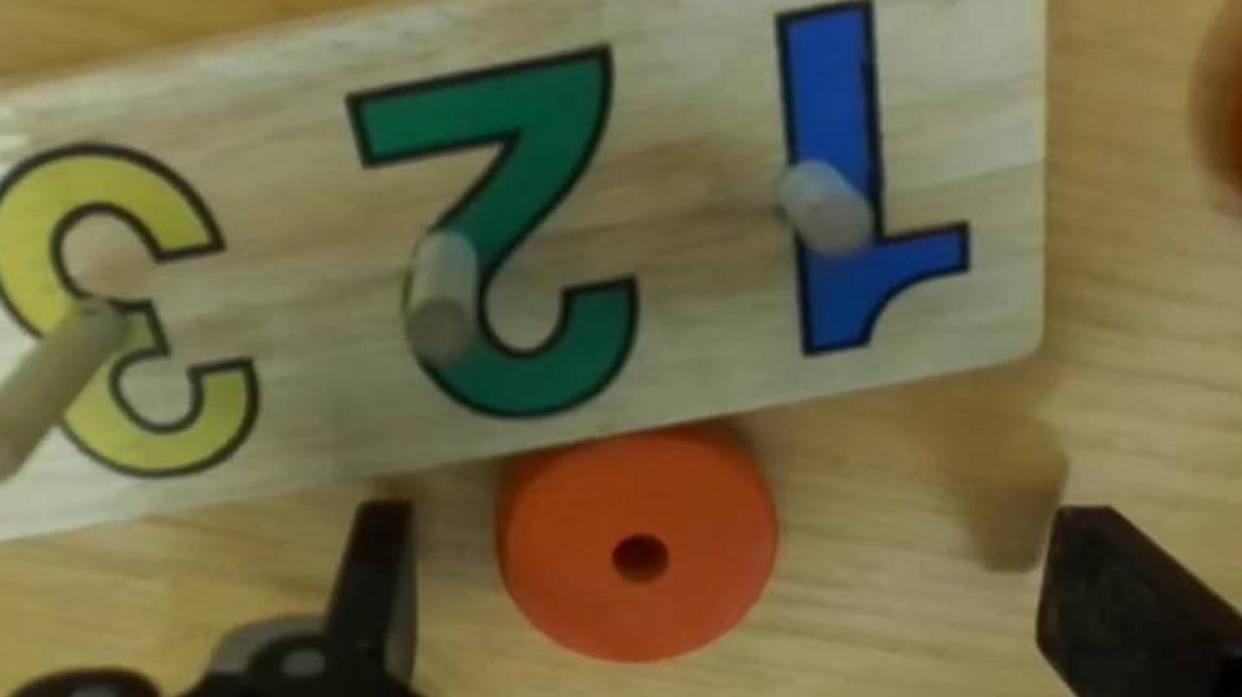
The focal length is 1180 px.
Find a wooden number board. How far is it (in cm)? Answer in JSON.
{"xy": [198, 263], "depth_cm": 13.6}
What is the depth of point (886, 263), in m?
0.137
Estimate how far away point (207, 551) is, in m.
0.165
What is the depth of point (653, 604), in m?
0.155
